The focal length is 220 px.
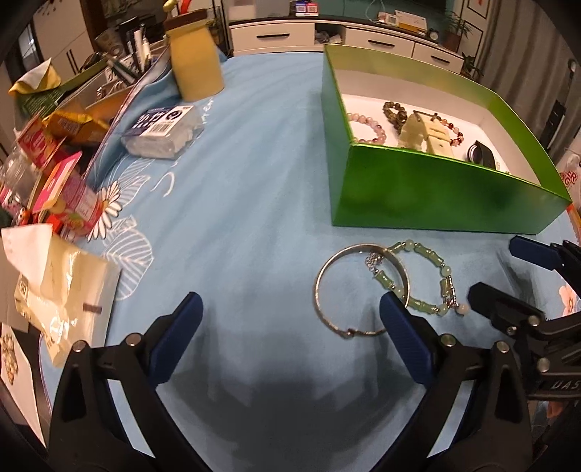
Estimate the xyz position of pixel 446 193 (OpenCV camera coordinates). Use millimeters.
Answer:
(94, -22, 110)

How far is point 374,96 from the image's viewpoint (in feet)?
0.79

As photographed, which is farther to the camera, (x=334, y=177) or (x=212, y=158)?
(x=212, y=158)

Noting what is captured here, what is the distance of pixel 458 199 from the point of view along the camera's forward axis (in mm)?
113

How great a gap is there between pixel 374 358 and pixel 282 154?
0.569ft

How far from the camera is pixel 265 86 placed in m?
0.26

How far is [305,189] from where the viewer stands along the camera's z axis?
0.17m

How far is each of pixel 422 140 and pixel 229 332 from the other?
0.18 m

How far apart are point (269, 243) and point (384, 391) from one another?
122 millimetres

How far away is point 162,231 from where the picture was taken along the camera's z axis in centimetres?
15.4

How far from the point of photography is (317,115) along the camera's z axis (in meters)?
0.22

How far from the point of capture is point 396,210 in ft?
0.42

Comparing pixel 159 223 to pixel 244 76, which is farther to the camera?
pixel 244 76

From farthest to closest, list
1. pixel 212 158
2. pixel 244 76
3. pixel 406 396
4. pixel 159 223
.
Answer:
pixel 244 76
pixel 212 158
pixel 159 223
pixel 406 396

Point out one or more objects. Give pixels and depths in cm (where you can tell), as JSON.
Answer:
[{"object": "brown lid", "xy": [186, 19]}, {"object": "plain silver metal bangle", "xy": [328, 270]}, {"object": "light blue flowered tablecloth", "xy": [254, 188], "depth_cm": 17.1}, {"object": "shiny green rectangular cardboard box", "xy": [428, 192], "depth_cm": 11.1}, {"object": "small white charm", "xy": [463, 309], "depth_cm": 11.6}]

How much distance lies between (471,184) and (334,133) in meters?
0.10

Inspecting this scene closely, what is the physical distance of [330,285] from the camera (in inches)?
5.25

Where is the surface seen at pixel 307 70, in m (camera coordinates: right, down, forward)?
(0.028, -0.260, 0.295)
